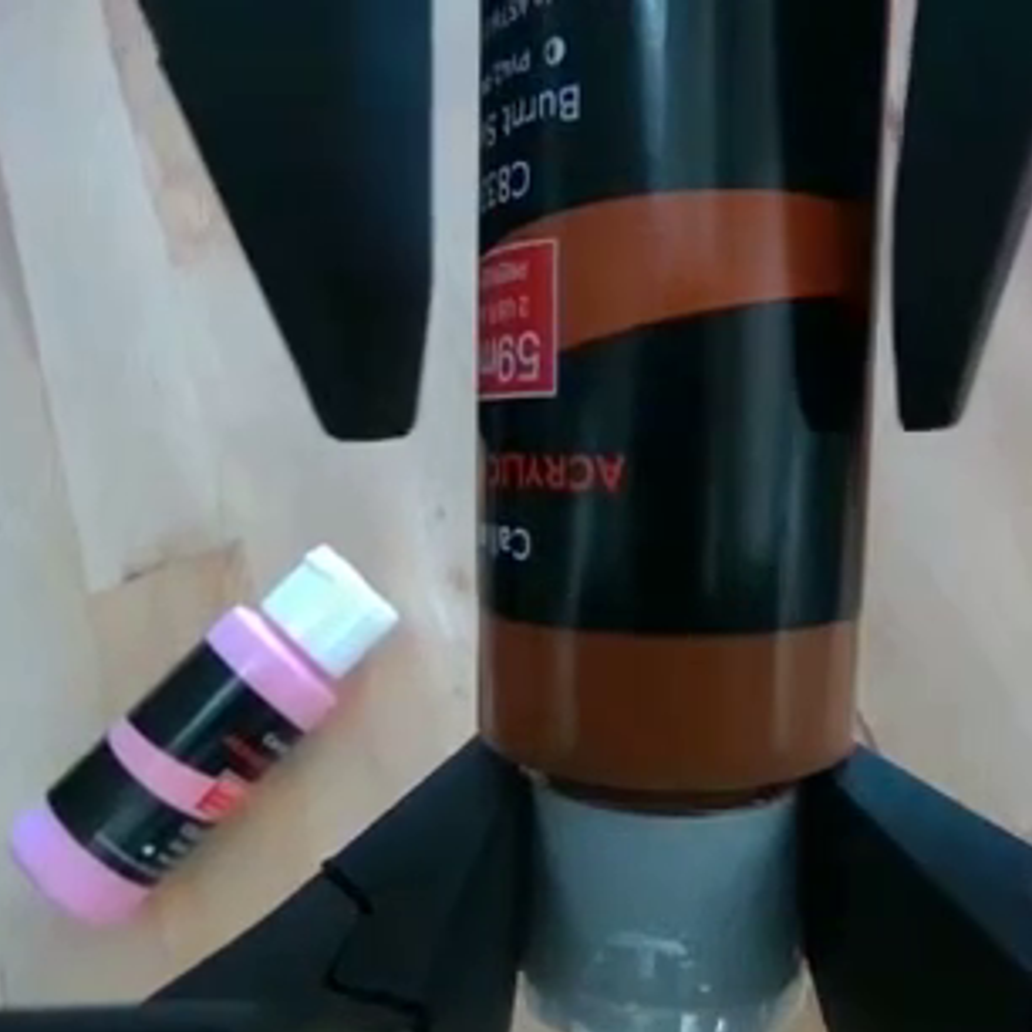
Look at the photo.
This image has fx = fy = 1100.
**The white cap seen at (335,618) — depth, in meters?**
approx. 0.259 m

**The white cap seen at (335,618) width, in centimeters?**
approx. 2.6 cm

